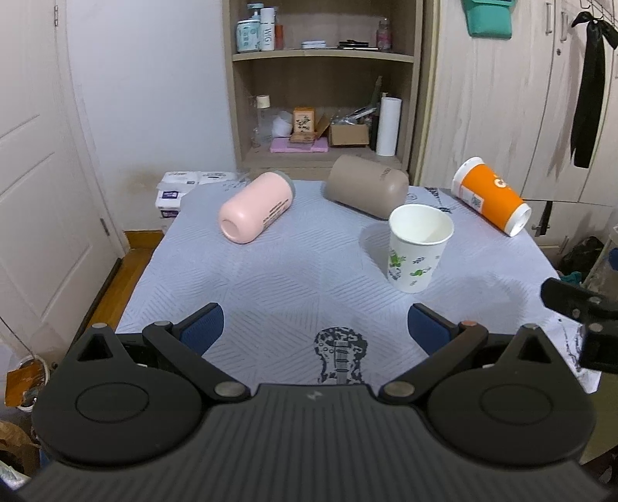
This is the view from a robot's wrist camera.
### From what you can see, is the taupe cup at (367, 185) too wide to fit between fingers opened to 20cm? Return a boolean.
false

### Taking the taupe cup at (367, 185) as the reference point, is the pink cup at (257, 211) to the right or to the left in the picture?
left

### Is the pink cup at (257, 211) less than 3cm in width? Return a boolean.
false

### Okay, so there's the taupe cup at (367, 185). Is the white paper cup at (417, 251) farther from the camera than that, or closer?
closer

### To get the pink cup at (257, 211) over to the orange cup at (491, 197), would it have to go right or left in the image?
right

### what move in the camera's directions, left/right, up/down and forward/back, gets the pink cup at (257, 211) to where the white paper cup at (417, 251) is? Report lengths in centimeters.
16.9 right; 4.6 down; 9.1 back

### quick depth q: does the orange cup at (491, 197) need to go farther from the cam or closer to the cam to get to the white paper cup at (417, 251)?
closer

